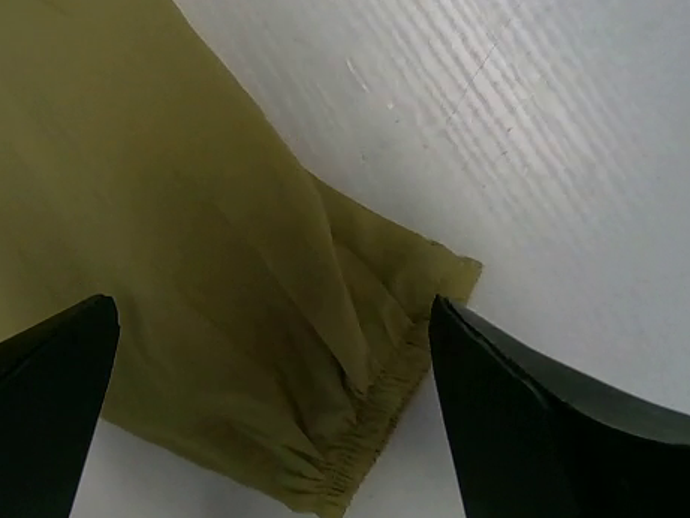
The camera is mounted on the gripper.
From the camera, how far is point (195,102), in centimeters? Just the number.
=> 18.0
please estimate depth for point (654,17)
Answer in centimeters. Just the number.
=> 17.0
which one is more distant point (496,9) or point (410,460)
=> point (410,460)
Give the depth of point (678,174) relative to the camera. Answer in centimeters. Just the number.
=> 18.0
How far are point (568,9) and point (654,17) from each other, in centimeters? Just the number.
=> 2.4
Guess how far point (568,9) is from the lens. Answer in centimeters. Just the number.
=> 17.1
Q: distance between point (410,460) and point (669,208), in centimeters? Just the number.
=> 11.5
